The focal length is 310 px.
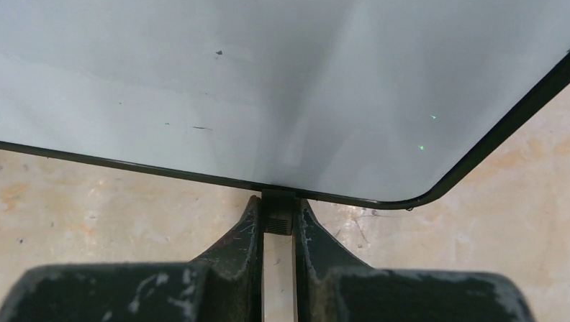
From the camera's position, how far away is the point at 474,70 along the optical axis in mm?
69

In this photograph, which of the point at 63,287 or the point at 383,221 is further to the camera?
the point at 383,221

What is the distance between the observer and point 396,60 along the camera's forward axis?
7.0 centimetres

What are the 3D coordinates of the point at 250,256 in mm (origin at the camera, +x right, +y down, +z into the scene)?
(-8, 23, 76)

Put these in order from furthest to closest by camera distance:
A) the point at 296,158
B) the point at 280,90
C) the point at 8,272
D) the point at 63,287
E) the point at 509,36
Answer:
1. the point at 8,272
2. the point at 296,158
3. the point at 280,90
4. the point at 509,36
5. the point at 63,287

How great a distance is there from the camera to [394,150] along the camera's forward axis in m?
0.098

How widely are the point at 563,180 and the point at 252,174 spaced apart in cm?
16.4

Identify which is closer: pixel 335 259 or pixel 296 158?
pixel 335 259

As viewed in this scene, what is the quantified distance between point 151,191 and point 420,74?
0.133 metres

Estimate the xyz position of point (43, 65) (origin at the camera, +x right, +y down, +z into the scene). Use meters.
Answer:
(-0.065, -0.026, 0.085)

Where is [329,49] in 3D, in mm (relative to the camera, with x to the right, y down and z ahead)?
(10, -25, 70)

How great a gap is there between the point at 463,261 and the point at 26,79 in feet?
0.644

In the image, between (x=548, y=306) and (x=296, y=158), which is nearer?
(x=296, y=158)

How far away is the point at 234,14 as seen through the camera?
2.59 inches

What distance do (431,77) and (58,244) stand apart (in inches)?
7.02

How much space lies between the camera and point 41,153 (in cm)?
13.4

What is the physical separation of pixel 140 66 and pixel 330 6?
0.168ft

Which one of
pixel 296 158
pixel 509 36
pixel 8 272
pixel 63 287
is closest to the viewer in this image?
pixel 63 287

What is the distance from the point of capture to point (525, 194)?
0.523 ft

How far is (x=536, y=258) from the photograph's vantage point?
15.9cm

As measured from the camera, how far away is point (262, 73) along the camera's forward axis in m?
0.079

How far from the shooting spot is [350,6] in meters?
0.061

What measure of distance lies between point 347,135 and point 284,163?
0.028 meters
